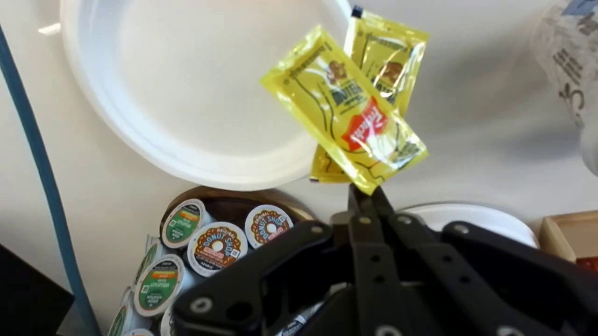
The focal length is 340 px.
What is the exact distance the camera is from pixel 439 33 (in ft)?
0.819

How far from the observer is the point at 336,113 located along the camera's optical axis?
0.431ft

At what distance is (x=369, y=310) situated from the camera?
0.075 meters

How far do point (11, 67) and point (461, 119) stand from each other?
0.346 m

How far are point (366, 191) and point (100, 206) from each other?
38.5 centimetres

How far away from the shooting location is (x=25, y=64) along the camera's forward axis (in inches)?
11.41

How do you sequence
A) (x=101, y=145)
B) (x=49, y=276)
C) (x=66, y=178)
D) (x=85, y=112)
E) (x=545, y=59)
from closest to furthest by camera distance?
(x=545, y=59) < (x=85, y=112) < (x=101, y=145) < (x=66, y=178) < (x=49, y=276)

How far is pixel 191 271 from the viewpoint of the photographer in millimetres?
285

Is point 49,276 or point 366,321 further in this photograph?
point 49,276

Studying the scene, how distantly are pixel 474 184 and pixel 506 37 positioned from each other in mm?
146

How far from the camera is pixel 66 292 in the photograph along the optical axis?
561 mm

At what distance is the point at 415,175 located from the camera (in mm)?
339

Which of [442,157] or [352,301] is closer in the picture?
[352,301]

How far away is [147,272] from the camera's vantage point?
29.4cm

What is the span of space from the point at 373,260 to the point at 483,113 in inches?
9.73

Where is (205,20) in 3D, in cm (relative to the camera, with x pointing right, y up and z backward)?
(-7.0, 11.0, -25.3)

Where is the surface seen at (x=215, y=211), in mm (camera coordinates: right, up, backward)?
(-83, -40, -331)

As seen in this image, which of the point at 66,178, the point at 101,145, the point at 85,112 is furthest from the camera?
the point at 66,178

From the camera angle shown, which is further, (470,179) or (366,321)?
(470,179)

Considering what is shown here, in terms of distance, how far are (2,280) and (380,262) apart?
599 millimetres

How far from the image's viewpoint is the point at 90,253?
0.479m

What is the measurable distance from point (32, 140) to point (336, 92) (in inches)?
9.90

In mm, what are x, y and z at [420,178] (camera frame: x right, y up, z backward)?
(119, -9, -341)
